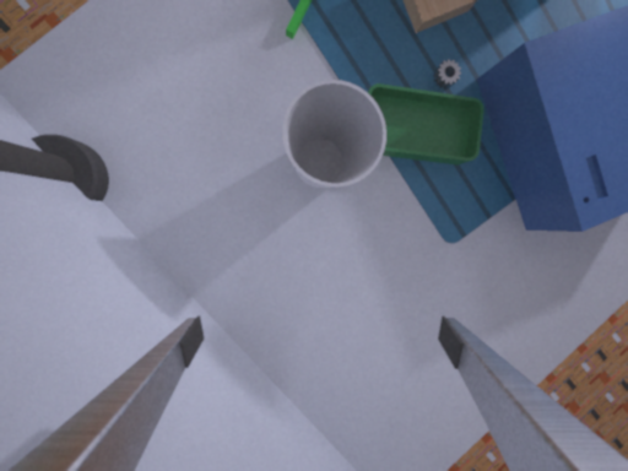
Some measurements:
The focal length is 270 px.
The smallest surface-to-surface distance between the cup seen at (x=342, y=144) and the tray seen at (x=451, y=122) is 2 cm.
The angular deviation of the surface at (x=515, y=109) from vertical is 0°.
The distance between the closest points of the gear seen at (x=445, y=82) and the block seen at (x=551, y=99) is 3 cm.
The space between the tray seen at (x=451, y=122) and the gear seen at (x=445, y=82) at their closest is 2 cm.
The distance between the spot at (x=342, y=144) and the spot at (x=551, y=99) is 22 cm.
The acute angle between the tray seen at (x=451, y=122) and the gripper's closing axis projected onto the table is 6°.
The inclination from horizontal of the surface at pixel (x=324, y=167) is 0°.
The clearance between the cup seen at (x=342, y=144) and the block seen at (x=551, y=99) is 19 cm.
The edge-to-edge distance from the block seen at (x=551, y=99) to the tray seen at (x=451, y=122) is 2 cm.
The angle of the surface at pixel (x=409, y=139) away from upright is 90°.
